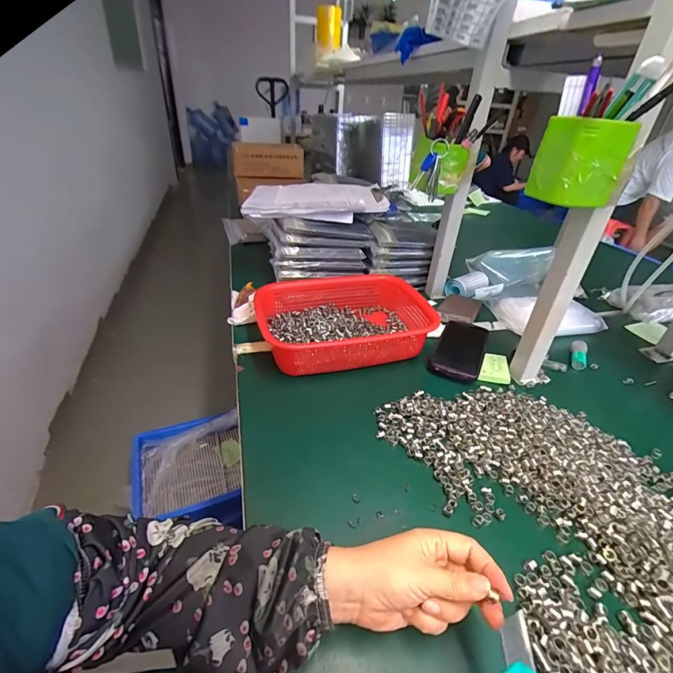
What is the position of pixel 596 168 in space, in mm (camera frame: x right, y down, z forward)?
(273, -177, 376)

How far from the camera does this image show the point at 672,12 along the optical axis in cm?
33.6

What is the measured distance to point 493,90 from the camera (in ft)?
2.03

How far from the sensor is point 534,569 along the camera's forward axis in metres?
0.34

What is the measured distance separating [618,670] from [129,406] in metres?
1.86

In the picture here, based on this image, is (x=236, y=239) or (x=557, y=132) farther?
(x=236, y=239)

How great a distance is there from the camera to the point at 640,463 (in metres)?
0.45

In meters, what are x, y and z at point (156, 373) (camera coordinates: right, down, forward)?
(-0.925, 0.188, 1.861)

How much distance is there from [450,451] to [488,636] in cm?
19.4

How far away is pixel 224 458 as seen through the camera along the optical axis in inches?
43.43

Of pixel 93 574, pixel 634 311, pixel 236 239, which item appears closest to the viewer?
pixel 93 574

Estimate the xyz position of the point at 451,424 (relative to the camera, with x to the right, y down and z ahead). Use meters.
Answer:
(0.156, 0.118, 0.485)

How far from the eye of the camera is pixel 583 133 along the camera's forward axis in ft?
1.19

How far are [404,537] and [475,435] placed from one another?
215mm

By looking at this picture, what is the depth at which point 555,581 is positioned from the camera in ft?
1.09

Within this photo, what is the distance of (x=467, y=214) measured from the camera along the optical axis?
63.18 inches

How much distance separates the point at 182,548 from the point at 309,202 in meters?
0.69

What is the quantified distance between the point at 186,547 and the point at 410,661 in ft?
0.65

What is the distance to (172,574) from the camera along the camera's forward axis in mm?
283

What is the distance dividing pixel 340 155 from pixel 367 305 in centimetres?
166.5

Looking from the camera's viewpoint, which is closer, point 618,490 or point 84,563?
point 84,563

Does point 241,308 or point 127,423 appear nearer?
point 241,308

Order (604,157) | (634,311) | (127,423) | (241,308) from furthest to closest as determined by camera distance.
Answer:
(127,423), (634,311), (241,308), (604,157)
